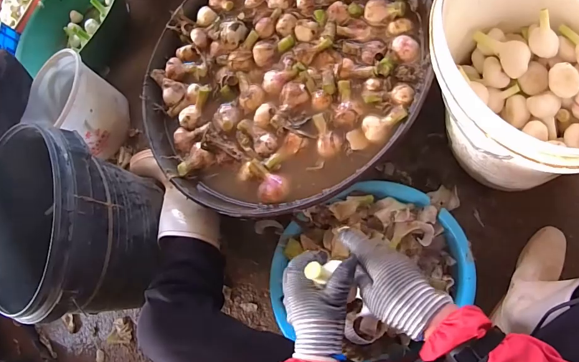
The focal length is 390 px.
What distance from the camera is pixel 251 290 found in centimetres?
82.6

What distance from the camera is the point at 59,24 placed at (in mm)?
1300

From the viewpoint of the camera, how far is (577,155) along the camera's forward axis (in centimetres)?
32.2

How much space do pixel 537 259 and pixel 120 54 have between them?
132.8 centimetres

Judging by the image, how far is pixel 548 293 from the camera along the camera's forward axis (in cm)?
45.0

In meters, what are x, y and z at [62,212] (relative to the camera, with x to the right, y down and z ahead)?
(-0.353, 0.061, 0.525)

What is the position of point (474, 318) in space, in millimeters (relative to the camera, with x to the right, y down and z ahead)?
(182, 146, 343)

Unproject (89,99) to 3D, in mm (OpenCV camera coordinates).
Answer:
(-530, -194, 903)

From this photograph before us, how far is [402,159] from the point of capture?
751mm

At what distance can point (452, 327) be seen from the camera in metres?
0.349

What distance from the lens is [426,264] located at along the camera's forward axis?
2.016ft

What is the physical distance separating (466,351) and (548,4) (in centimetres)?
52.3

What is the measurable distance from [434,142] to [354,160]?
197 mm

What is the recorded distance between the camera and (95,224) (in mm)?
587

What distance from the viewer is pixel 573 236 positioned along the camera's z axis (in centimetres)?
59.1

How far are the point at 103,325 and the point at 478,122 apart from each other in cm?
106.7
